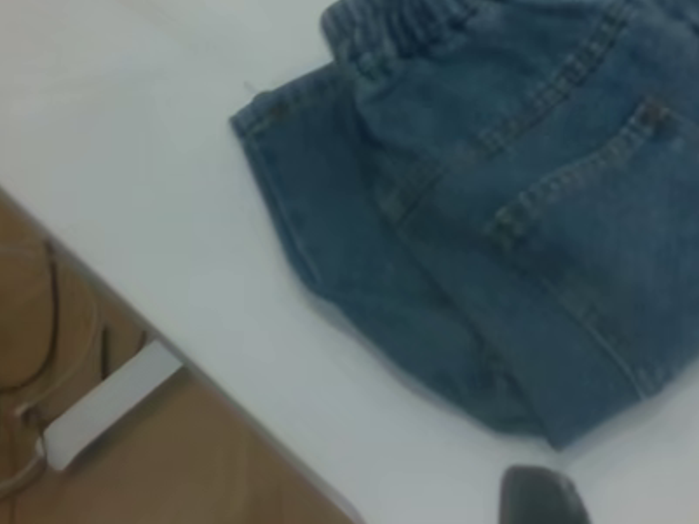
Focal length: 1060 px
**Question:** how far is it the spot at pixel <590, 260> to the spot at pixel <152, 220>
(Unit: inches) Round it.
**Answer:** 9in

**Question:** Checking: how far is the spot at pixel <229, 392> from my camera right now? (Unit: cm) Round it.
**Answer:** 47cm

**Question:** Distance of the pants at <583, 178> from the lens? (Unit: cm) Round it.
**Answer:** 43cm

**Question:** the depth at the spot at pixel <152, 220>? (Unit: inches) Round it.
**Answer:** 21in

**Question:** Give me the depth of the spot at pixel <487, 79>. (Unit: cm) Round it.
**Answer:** 47cm

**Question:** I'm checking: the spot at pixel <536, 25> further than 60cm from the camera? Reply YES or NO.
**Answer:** NO

